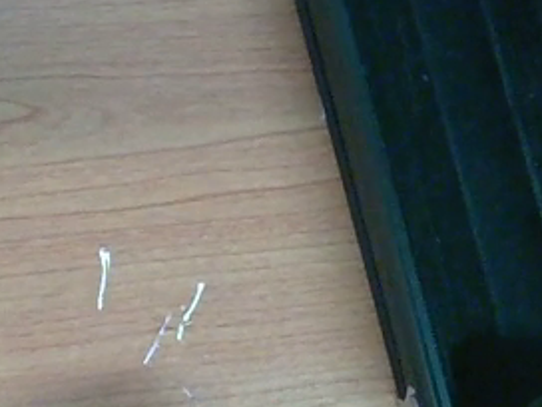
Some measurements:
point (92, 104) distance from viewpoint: 25 cm
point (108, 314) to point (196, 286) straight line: 3 cm
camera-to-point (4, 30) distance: 25 cm
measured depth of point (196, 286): 25 cm
